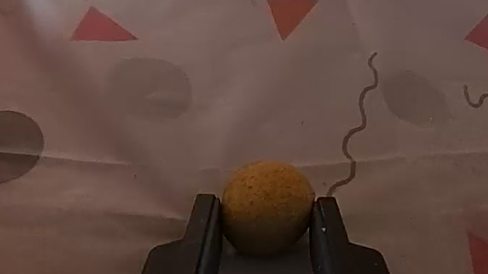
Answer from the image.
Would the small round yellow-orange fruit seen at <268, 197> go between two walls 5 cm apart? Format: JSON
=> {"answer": true}
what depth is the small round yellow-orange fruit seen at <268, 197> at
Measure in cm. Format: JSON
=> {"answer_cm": 11.2}
